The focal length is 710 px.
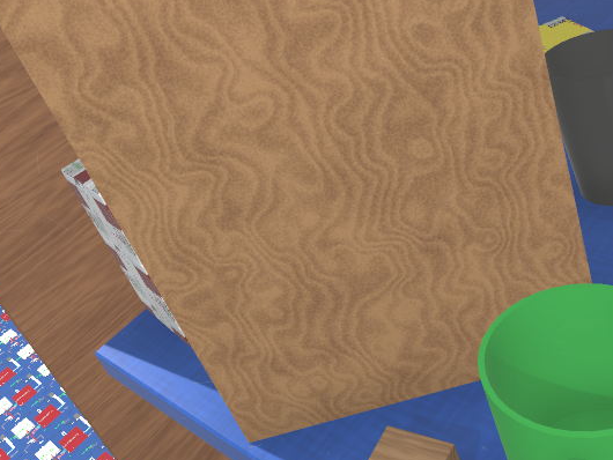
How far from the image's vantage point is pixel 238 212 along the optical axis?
375 millimetres

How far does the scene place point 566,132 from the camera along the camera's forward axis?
51.2cm

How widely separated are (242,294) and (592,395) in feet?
0.651

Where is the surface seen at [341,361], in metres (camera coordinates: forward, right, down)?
(0.435, 0.021, 0.079)

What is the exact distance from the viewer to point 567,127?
0.506 metres

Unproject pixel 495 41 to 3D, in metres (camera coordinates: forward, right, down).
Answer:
(0.327, 0.088, -0.088)

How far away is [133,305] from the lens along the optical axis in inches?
34.07

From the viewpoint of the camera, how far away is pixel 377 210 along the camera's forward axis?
0.377 m

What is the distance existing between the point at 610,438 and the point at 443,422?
6.18 inches

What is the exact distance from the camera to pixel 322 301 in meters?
0.409

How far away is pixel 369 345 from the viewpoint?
1.406 feet

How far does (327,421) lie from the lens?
46.3cm

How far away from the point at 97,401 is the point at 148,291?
0.342 metres

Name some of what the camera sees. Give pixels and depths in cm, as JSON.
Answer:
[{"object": "cup", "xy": [606, 112], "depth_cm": 47.8}]
